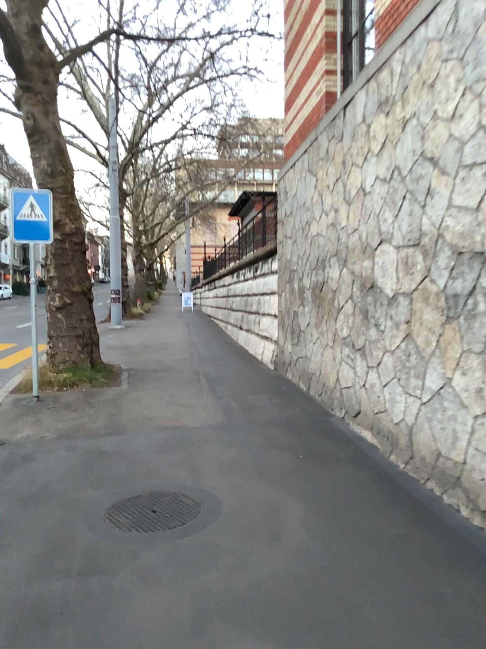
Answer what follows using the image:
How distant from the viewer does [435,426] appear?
4.00 m

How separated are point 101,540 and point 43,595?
1.98 ft

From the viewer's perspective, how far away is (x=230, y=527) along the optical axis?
348cm

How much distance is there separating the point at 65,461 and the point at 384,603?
3.14 m

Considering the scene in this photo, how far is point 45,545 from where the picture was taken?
10.9 feet

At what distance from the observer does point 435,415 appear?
4.00m

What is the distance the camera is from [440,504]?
12.1 ft

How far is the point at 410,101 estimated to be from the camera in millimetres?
4355

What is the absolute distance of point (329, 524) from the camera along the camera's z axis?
3.47 meters

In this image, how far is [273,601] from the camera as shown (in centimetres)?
267

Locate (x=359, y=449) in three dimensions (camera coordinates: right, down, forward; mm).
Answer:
(1095, 1222, 4984)

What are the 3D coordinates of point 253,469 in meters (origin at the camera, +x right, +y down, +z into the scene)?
(0.09, 1.28, 4.53)

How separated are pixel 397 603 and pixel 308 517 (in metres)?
1.03

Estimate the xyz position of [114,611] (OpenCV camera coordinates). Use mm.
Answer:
(-629, 1439, 2625)

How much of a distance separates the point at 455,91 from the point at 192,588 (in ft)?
11.4

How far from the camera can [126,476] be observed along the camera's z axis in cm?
441
